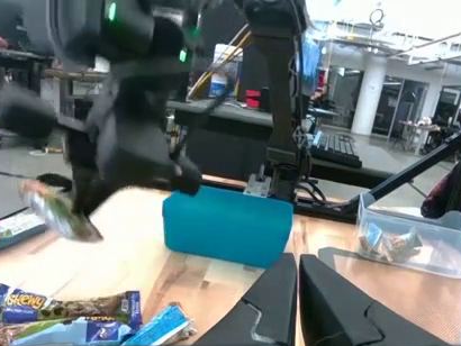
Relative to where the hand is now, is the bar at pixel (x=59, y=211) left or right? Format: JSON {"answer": "left"}
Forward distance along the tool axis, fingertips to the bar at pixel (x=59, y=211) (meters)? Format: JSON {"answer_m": 0.243}
